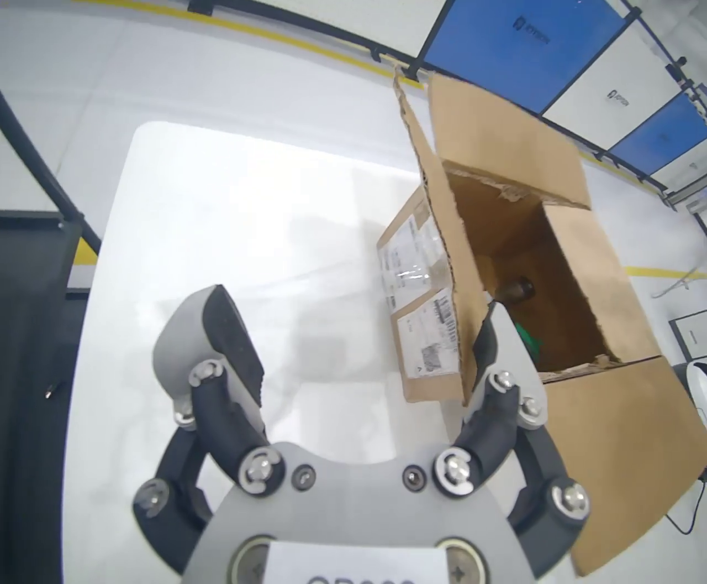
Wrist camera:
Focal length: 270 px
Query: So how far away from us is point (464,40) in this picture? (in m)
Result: About 1.813m
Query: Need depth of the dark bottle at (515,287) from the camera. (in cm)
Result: About 43.2cm
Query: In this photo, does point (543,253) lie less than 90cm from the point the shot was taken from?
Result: Yes
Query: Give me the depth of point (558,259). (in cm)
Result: About 40.3cm
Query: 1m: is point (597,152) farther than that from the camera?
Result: Yes
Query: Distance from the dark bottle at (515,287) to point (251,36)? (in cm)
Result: About 207.1cm
